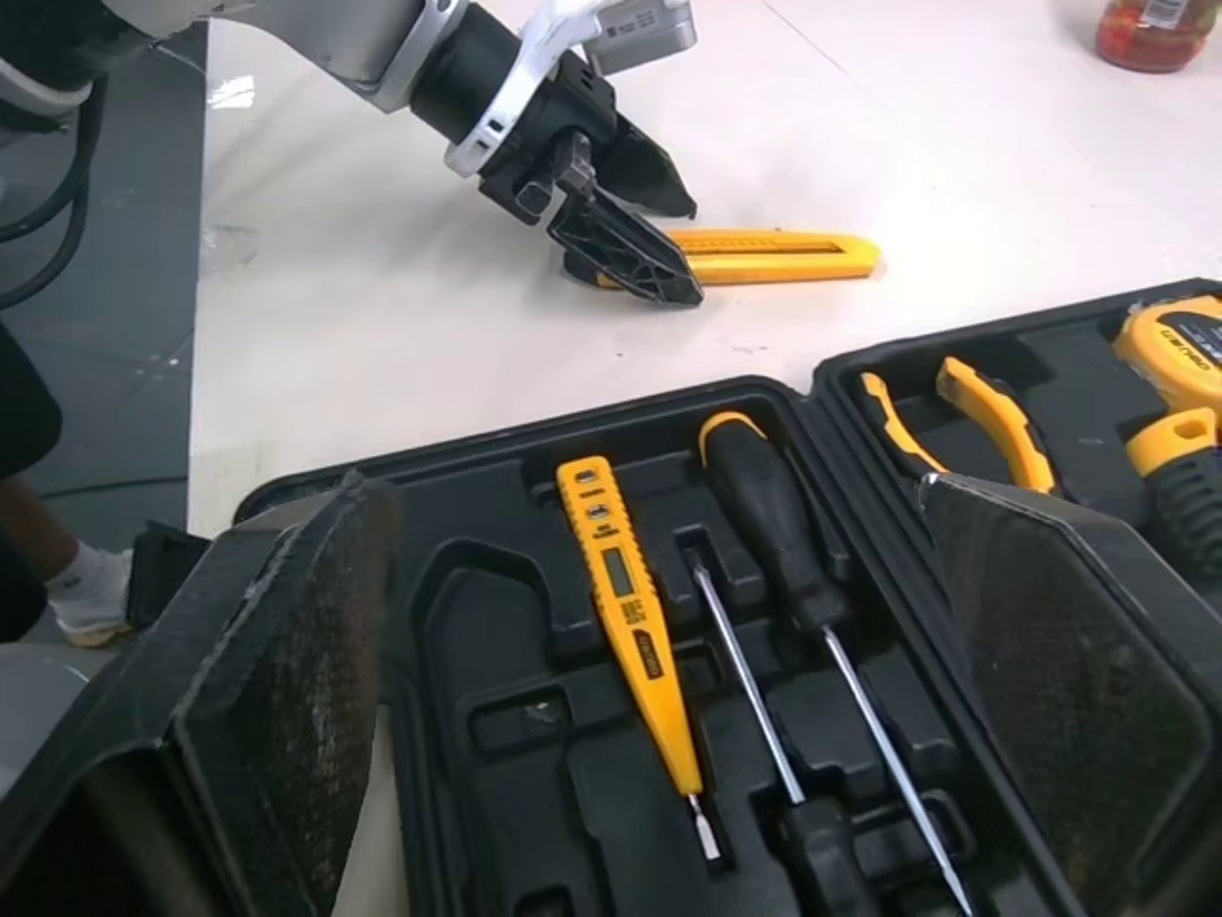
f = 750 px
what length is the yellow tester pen About 5 inches
